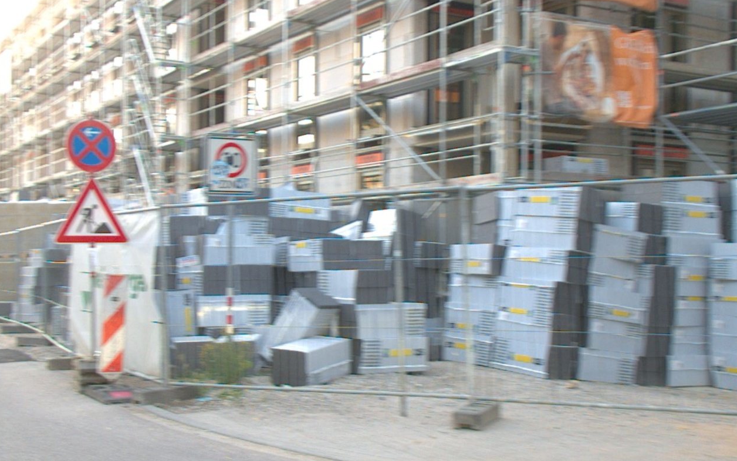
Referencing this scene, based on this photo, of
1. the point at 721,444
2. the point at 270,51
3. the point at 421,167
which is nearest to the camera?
the point at 721,444

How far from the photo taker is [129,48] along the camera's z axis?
32.5 m

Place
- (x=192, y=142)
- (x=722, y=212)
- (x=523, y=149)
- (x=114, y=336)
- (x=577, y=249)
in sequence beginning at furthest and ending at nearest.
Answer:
(x=192, y=142) > (x=523, y=149) > (x=722, y=212) > (x=577, y=249) > (x=114, y=336)

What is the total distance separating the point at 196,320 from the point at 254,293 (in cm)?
87

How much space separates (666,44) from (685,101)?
116 cm

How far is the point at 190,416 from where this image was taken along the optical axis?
32.2ft

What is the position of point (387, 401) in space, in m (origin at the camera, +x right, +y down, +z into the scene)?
(0.21, 1.80, 10.42)

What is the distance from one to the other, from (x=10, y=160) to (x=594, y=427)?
4562 centimetres

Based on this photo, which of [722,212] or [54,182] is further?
[54,182]

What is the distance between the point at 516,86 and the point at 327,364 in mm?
7628

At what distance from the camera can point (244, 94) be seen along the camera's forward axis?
26.4 meters

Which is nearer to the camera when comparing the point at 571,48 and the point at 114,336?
the point at 114,336

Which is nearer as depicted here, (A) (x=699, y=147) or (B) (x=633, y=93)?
(B) (x=633, y=93)

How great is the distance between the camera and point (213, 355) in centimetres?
1141

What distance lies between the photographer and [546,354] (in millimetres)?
12296

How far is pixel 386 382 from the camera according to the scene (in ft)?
38.0

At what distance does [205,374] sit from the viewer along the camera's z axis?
1132 centimetres

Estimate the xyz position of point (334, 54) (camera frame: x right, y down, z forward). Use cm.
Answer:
(-80, -388, 2200)

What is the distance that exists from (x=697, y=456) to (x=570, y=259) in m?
4.94

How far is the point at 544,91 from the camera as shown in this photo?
15.5m

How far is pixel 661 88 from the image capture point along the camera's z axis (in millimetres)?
16852

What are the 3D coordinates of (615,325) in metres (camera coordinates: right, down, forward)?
(3.33, 1.22, 12.84)

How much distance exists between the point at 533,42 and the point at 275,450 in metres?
9.42
